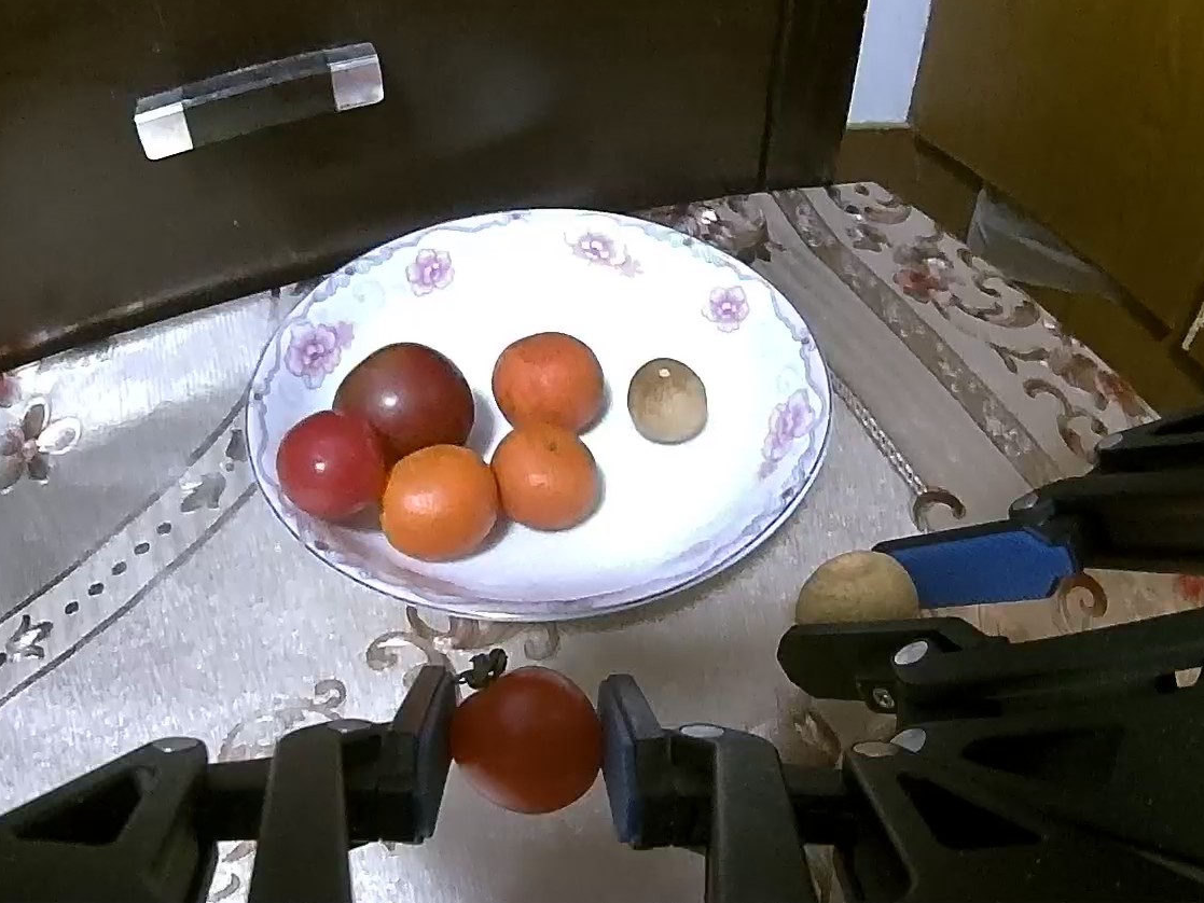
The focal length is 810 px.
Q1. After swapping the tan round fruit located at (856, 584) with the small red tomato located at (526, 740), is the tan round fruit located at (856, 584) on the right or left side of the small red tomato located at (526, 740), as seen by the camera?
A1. Left.

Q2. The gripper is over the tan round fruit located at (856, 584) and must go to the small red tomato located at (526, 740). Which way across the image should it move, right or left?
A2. Left.

